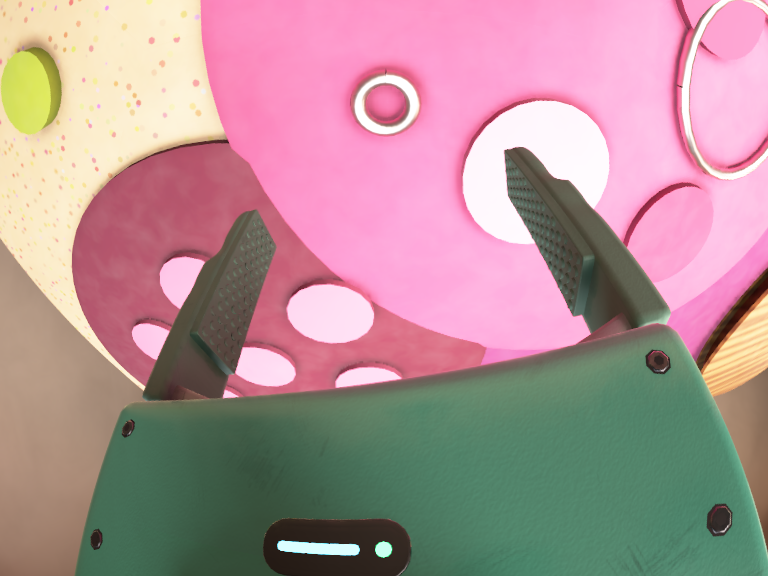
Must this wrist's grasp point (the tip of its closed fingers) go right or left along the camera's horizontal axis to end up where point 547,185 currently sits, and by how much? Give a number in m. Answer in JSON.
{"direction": "right", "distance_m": 0.052}

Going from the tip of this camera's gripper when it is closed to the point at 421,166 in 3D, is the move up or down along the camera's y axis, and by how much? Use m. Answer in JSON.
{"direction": "up", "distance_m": 0.091}

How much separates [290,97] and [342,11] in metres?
0.10

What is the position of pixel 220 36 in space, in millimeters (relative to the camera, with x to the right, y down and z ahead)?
(-154, -236, 249)

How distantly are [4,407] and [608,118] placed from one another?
173.9 centimetres

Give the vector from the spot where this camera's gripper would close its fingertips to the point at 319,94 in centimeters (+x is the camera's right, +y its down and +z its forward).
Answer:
(-6.0, -14.8, 15.8)

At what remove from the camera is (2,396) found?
0.68 metres

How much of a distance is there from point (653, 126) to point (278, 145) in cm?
43.0

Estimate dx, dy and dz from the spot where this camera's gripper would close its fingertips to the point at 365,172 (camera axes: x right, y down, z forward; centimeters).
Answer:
(-1.8, -8.6, 21.9)

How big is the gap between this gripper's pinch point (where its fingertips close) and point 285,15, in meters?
0.25

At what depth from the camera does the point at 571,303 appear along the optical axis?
0.09 m

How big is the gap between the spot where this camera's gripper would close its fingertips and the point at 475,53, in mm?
239

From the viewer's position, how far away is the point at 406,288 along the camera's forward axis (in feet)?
1.57

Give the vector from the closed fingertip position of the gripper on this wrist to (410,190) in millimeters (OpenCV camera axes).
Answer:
(30, -70, 234)

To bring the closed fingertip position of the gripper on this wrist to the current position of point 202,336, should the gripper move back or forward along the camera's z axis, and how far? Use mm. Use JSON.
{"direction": "back", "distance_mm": 47}

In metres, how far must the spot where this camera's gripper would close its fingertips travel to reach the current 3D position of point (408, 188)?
0.24

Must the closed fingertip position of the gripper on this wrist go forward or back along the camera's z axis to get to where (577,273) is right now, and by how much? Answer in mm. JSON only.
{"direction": "back", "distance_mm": 62}

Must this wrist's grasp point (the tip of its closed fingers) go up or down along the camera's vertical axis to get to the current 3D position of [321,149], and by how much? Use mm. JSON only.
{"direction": "up", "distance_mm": 106}

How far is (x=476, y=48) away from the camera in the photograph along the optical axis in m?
0.27

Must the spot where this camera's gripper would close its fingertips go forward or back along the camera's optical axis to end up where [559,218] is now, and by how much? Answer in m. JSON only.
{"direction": "back", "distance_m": 0.054}
